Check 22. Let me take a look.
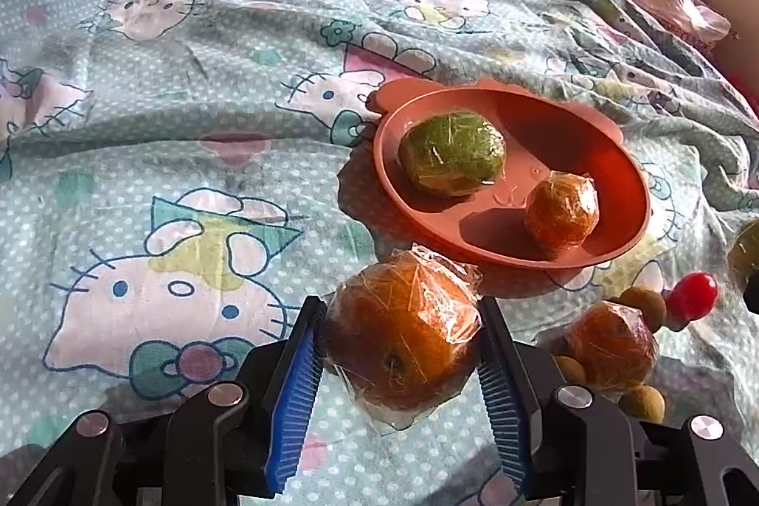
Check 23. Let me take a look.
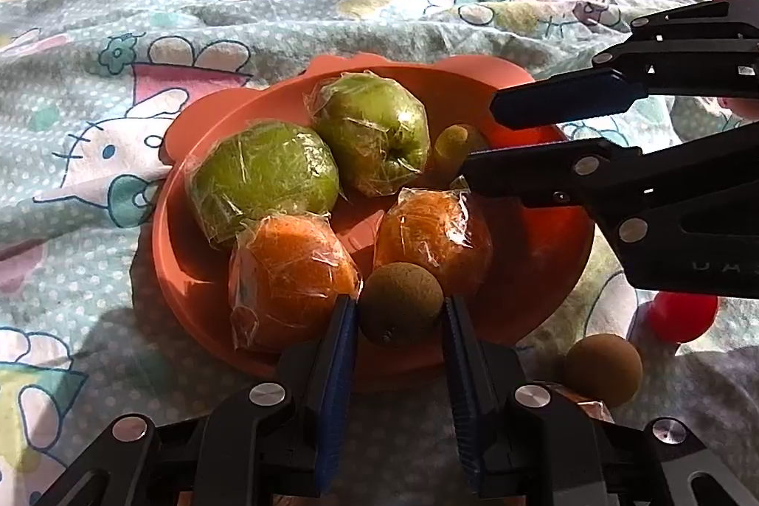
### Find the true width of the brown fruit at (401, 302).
Around 2.2 centimeters.

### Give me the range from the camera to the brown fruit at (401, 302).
Around 11.4 centimeters.

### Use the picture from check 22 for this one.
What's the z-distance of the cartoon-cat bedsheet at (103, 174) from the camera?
Around 18.9 centimeters.

